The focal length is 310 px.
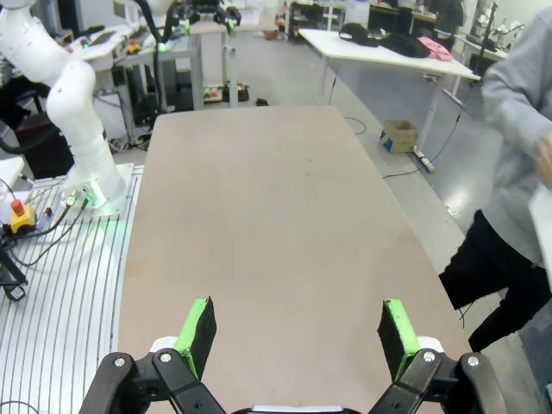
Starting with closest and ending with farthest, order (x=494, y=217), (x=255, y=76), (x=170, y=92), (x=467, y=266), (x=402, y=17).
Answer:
(x=494, y=217), (x=467, y=266), (x=170, y=92), (x=255, y=76), (x=402, y=17)

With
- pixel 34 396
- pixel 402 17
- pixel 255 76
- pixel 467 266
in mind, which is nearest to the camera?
pixel 34 396

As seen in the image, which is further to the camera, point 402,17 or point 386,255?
point 402,17

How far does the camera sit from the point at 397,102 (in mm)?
3216

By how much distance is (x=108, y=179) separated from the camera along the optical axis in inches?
31.71

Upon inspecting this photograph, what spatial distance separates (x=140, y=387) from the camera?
0.280ft

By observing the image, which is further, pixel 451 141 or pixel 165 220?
pixel 451 141

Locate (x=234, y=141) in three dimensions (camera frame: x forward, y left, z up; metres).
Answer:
(0.841, 0.115, 0.219)

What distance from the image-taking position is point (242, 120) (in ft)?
3.03

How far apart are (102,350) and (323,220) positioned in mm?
555

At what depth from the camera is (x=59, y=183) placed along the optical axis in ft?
2.94

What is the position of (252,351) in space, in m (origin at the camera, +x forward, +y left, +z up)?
(0.453, 0.036, -0.203)

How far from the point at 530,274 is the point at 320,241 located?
0.57 meters

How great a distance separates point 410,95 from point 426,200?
2046mm

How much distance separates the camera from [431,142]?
2.65 meters

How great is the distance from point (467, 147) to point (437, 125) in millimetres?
427

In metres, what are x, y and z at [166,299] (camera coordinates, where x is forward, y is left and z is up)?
(0.506, 0.189, -0.137)

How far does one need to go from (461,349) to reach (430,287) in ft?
0.45

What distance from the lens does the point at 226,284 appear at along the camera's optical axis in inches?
21.04

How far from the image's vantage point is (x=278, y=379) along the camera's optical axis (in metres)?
0.42

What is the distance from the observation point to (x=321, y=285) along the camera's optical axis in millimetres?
543

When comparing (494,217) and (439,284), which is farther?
(494,217)

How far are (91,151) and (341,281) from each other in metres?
0.70
